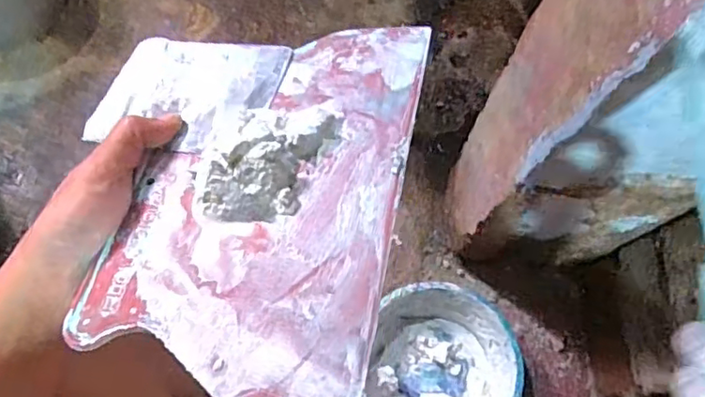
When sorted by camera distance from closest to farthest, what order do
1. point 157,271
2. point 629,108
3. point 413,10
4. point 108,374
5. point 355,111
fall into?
point 157,271 < point 355,111 < point 108,374 < point 629,108 < point 413,10

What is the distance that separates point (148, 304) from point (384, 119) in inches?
5.51

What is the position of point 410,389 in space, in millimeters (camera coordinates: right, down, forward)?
(73, 246, 769)

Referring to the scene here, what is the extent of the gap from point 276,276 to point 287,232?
2.2cm

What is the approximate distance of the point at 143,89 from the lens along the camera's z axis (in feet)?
1.129

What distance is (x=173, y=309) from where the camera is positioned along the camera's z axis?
25.6 centimetres

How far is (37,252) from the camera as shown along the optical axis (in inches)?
10.77

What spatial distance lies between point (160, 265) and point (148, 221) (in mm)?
28

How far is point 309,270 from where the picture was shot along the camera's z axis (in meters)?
0.252

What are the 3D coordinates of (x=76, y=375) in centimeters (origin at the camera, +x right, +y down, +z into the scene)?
(-15.2, 9.8, 32.1)

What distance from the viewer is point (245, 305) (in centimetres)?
24.9

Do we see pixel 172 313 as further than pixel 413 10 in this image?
No

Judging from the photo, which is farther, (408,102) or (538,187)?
(538,187)

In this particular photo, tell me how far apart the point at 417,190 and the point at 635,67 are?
506 millimetres

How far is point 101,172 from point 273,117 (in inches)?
3.45

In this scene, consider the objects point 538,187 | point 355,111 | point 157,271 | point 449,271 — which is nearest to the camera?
point 157,271

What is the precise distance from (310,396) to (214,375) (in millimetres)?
41

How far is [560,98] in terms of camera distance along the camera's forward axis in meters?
0.462

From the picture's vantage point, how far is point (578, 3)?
1.404ft

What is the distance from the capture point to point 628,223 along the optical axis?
0.635 m

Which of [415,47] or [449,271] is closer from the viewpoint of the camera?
[415,47]

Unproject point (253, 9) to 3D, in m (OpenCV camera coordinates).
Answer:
(-0.166, -0.312, 0.992)

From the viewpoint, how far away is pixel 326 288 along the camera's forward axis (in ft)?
0.803
